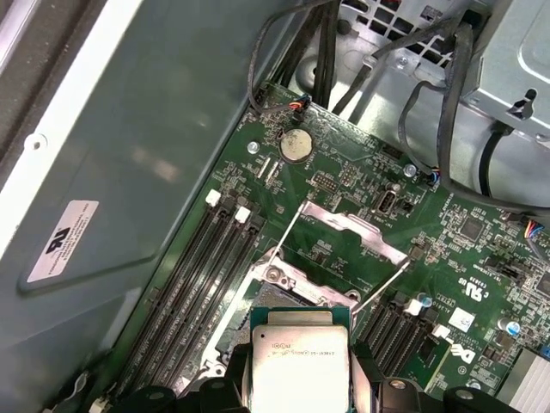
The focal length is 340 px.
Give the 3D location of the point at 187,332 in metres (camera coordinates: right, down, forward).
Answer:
(-0.056, 0.079, 0.221)

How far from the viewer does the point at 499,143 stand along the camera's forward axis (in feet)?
0.725

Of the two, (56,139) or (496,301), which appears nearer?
(56,139)

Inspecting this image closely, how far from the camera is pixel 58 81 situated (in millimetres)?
73

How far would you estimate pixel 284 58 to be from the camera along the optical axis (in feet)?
0.770

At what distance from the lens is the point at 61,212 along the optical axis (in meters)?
0.104

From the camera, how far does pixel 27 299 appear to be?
0.365 feet

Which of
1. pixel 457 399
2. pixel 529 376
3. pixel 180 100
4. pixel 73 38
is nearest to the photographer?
pixel 73 38

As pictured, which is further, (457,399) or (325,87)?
(325,87)

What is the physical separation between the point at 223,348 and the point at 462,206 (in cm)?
17.7

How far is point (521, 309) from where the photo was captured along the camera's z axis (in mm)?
211

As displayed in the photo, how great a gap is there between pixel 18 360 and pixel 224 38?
0.151m

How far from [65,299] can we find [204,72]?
109mm

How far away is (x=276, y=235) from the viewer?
0.219 m

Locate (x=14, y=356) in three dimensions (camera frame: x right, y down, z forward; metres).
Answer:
(-0.095, 0.053, 0.123)

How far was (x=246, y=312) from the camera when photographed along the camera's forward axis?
0.218 metres

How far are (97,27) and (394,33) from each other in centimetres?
19.8
